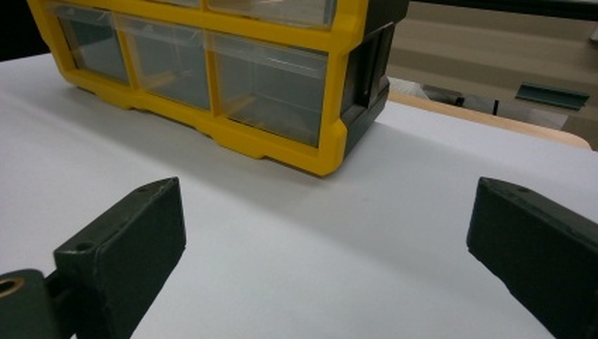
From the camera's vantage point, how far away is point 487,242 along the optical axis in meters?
0.087

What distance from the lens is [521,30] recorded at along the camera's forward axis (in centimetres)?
110.3

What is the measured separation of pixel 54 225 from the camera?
213 millimetres

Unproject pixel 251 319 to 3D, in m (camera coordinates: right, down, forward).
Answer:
(-0.025, 0.082, 0.165)

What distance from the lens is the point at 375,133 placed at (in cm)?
34.8

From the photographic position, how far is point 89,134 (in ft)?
1.022

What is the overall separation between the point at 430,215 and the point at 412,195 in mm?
25

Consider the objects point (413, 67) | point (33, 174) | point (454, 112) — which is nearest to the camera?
point (33, 174)

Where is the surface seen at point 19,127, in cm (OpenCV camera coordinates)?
(-29.0, -4.3, 31.6)

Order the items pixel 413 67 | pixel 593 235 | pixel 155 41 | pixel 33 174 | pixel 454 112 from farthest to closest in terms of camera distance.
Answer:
pixel 413 67 > pixel 454 112 > pixel 155 41 > pixel 33 174 > pixel 593 235

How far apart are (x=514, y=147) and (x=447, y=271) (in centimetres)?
22.0

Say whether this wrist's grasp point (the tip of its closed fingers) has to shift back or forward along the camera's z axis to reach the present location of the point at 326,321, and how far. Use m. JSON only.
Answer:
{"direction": "forward", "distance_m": 0.055}

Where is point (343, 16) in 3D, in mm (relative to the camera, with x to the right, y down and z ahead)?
(29, -97, 195)

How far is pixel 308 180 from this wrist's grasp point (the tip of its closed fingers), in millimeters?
158

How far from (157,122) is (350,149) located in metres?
0.216

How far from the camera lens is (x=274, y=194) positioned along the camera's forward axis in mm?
252

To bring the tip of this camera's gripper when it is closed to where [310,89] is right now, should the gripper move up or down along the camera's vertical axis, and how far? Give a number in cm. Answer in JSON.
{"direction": "up", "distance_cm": 6.9}

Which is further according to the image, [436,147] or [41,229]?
[436,147]

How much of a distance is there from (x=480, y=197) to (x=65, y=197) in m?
0.276

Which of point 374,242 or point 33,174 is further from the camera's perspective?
point 33,174

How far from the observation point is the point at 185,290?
17.8 centimetres

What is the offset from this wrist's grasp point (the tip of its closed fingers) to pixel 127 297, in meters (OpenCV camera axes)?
(-0.045, 0.021, -0.048)

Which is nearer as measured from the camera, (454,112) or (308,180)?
(308,180)

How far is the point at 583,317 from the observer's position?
6.3 cm

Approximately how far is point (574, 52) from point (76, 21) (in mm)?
1440

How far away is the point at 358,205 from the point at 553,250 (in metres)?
0.179

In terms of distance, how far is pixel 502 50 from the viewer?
3.813 ft
